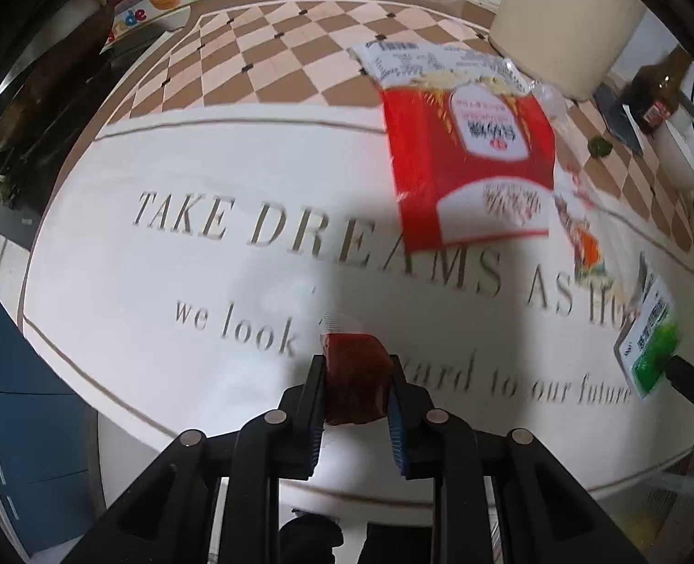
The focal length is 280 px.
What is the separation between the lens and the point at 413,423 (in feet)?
0.249

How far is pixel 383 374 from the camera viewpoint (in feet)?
0.323

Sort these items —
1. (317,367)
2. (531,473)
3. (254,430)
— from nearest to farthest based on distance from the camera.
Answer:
(531,473), (254,430), (317,367)

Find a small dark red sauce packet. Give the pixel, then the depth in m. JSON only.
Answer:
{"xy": [355, 378], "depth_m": 0.098}

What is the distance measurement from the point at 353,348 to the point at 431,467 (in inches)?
2.03

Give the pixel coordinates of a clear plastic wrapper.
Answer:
(582, 238)

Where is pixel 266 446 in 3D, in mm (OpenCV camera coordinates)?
(-21, 43, 63)

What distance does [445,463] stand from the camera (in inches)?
2.25

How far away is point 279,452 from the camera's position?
0.215 ft

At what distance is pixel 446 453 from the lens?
2.36 inches

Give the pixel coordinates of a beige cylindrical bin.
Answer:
(568, 26)

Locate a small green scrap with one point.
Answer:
(599, 147)

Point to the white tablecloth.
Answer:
[167,252]

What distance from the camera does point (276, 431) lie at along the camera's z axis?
6.9 centimetres

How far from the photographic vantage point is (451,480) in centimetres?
5.1

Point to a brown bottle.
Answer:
(658, 91)

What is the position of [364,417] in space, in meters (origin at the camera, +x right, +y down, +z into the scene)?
(0.007, 0.053, 0.101)

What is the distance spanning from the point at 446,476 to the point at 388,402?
47 mm

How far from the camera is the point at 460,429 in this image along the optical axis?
0.068 metres

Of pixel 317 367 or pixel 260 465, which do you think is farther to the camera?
pixel 317 367

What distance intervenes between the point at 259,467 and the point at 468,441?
2.13 inches
